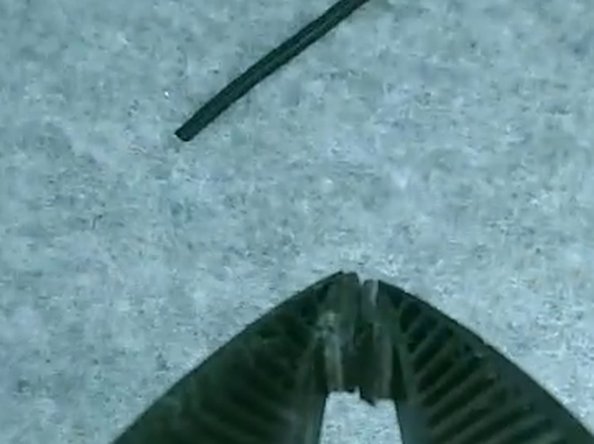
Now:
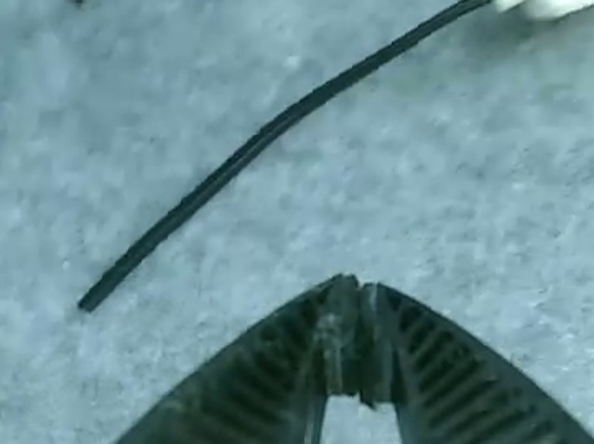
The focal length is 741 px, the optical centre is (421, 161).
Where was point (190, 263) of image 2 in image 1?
[285, 106]
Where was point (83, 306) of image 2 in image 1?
[180, 135]
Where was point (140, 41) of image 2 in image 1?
out of view
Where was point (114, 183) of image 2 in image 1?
[217, 20]
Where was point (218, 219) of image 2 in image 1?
[313, 66]
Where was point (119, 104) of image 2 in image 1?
out of view
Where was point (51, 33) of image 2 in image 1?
out of view
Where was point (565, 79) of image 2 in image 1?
out of view
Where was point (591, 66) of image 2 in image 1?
out of view
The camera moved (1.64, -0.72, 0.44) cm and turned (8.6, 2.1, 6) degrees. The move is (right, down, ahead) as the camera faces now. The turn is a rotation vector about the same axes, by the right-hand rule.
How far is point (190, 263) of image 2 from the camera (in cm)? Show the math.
Same point in image 1: (285, 106)
Lens distortion: small
With the camera's turn undone = (285, 106) rotated by (-8.6, -2.1, -6) degrees = (257, 233)
Shift in x = 257 - 190 = 67 px
Pixels from centre = 257 - 421 = -164 px
Depth = (focal length * move right - pixels from centre * move ahead) / shift = (741 * 1.64 - (-164) * 0.44) / 67 = (1215.24 - (-72.16)) / 67 = 1287.4 / 67 = 19.2 cm
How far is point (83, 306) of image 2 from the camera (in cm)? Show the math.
Same point in image 1: (180, 135)
Lens distortion: small
With the camera's turn undone = (180, 135) rotated by (-8.6, -2.1, -6) degrees = (152, 274)
Shift in x = 152 - 83 = 69 px
Pixels from centre = 152 - 421 = -269 px
Depth = (focal length * move right - pixels from centre * move ahead) / shift = (741 * 1.64 - (-269) * 0.44) / 69 = (1215.24 - (-118.36)) / 69 = 1333.6 / 69 = 19.3 cm
